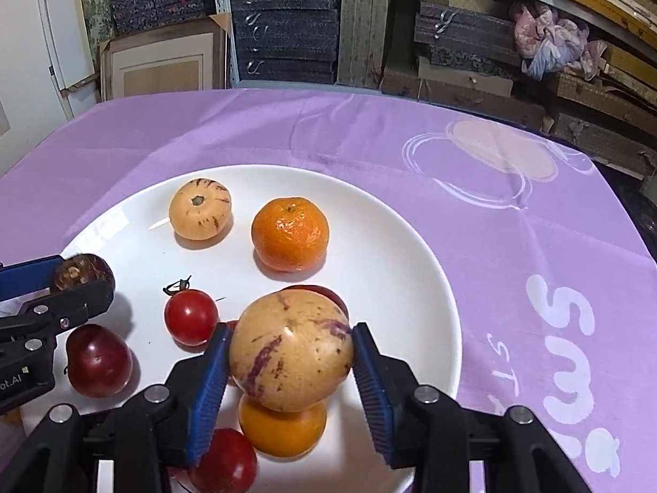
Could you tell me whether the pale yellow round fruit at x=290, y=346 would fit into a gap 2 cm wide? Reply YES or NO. NO.
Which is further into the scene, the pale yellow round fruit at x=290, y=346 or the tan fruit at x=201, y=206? The tan fruit.
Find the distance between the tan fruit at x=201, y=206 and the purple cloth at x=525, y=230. 28 cm.
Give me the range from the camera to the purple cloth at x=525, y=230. 24 cm.
